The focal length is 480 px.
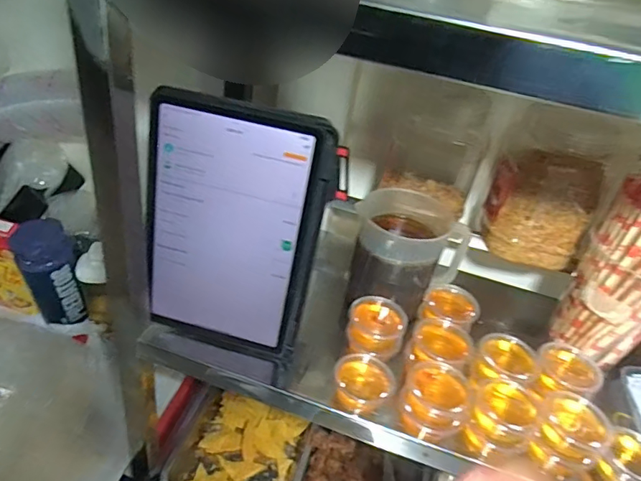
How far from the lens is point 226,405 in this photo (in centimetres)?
89.2

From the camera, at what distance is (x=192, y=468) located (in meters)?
0.792

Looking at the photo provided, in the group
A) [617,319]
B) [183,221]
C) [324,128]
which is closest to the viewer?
[324,128]

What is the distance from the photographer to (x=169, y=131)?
0.459 meters

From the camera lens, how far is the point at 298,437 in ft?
2.845

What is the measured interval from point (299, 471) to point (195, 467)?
6.83 inches

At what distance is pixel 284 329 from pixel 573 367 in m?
0.314

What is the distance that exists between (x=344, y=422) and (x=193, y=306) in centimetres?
43.5

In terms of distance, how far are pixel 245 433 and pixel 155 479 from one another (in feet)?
0.529

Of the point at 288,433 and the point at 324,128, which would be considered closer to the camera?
the point at 324,128

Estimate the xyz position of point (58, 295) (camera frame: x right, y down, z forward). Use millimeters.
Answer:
(-464, 97, 833)

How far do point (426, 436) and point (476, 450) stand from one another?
0.177 feet

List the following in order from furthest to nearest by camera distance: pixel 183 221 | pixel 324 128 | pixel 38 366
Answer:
1. pixel 38 366
2. pixel 183 221
3. pixel 324 128

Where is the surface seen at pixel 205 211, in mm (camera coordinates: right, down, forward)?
(-115, -29, 479)

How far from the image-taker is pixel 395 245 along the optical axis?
560 millimetres

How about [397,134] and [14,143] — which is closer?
[397,134]

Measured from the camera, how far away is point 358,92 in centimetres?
68.5

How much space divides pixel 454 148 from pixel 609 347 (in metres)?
0.292

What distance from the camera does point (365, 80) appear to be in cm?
66.5

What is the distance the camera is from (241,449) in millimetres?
828

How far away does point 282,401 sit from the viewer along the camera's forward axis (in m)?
0.938

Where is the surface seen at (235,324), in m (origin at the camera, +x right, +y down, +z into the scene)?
(-0.096, 0.094, 0.538)

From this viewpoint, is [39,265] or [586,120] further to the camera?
[39,265]
